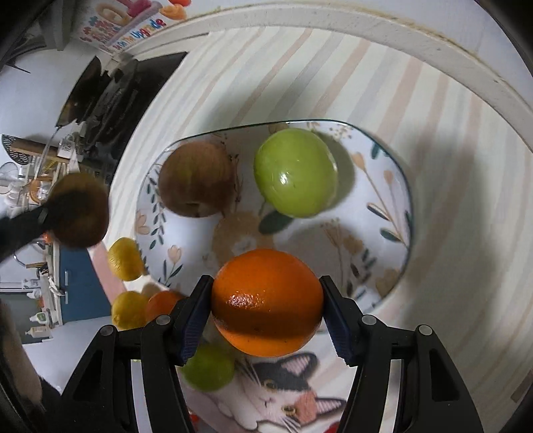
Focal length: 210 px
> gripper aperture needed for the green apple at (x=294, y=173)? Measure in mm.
~52 mm.
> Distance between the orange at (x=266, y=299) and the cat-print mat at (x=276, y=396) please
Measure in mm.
~165 mm.
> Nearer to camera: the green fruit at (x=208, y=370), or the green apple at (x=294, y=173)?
The green apple.
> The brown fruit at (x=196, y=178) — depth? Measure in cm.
~13.7 cm.
